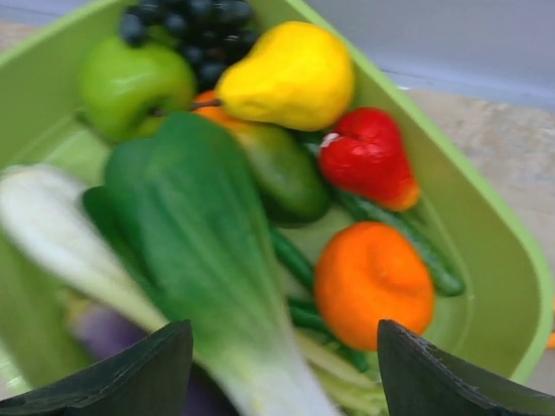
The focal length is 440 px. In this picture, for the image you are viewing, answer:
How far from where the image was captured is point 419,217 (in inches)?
12.43

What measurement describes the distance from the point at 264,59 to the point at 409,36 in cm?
16.3

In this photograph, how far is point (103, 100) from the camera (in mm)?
298

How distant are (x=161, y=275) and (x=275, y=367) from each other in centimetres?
7.6

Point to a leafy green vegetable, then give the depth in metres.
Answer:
[197,227], 0.230 metres

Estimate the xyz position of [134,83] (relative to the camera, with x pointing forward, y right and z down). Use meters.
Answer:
(0.292, -0.094, -0.082)

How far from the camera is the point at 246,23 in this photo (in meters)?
0.325

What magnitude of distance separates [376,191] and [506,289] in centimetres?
10.6

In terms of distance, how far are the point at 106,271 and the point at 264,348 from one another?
120 millimetres

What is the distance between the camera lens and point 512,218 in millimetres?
265

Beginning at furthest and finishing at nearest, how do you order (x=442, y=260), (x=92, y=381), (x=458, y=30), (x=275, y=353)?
(x=458, y=30), (x=442, y=260), (x=275, y=353), (x=92, y=381)

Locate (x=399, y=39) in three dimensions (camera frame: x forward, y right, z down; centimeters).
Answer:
(37.8, 10.6, -14.5)

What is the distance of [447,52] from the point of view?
38.3cm

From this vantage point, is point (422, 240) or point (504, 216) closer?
point (504, 216)

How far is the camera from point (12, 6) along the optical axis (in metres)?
0.402

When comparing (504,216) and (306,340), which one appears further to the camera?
(306,340)

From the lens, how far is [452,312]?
0.313 m

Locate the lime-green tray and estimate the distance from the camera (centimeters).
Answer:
[500, 237], 27.3 centimeters

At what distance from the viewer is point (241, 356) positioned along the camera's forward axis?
8.91 inches
